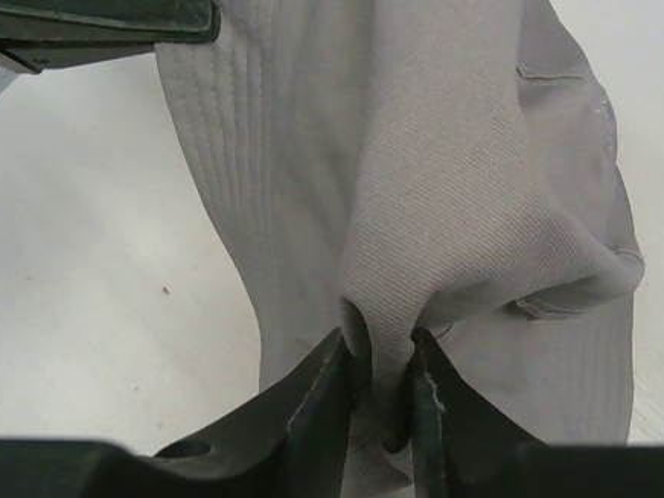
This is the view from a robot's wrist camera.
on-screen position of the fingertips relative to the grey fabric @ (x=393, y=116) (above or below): Below
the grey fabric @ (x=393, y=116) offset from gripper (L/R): Right: 4 mm
